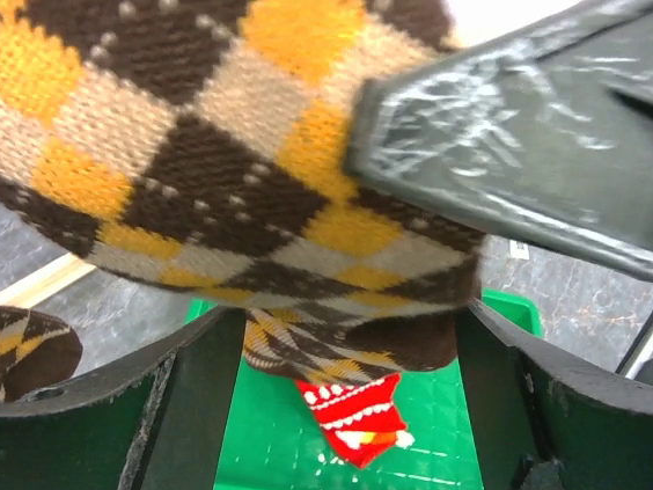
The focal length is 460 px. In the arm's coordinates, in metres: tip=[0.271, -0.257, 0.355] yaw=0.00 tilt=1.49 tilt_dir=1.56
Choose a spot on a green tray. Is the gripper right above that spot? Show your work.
Green tray: at (276, 463)
Where the gripper would land: (274, 475)
Gap right in the picture ~ 0.001 m
Gap up in the picture ~ 0.010 m
Picture right, in the arm's axes = (cos(yaw), sin(yaw)) = (cos(0.00), sin(0.00)) = (1.000, 0.000)
Picture up, in the arm's axes = (-sin(yaw), cos(yaw)) = (0.000, 1.000)
Move = gap right * picture right + gap up * picture up = 0.001 * (1.000, 0.000) + 0.010 * (0.000, 1.000) = (0.001, 0.010) m
Target = tip + move = (0.271, -0.257) + (0.001, 0.010) = (0.272, -0.247) m
Length of the move = sqrt(0.001**2 + 0.010**2) = 0.010 m
Lined up (within 0.02 m)? 0.010 < 0.02, so yes
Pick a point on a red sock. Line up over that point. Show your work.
Red sock: at (359, 418)
Where the gripper would land: (274, 475)
Gap right in the picture ~ 0.075 m
Gap up in the picture ~ 0.048 m
Picture right, in the arm's axes = (cos(yaw), sin(yaw)) = (cos(0.00), sin(0.00)) = (1.000, 0.000)
Picture up, in the arm's axes = (-sin(yaw), cos(yaw)) = (0.000, 1.000)
Move = gap right * picture right + gap up * picture up = 0.075 * (1.000, 0.000) + 0.048 * (0.000, 1.000) = (0.075, 0.048) m
Target = tip + move = (0.271, -0.257) + (0.075, 0.048) = (0.346, -0.209) m
Length of the move = sqrt(0.075**2 + 0.048**2) = 0.089 m
Lined up before moving (within 0.02 m)? 0.089 >= 0.02, so no
